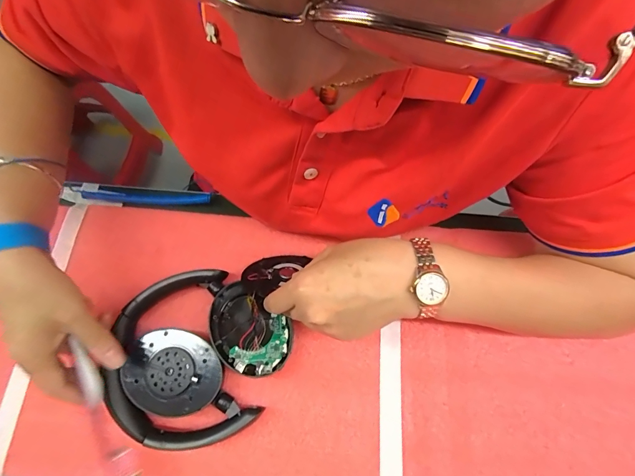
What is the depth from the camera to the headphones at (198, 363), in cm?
32.4
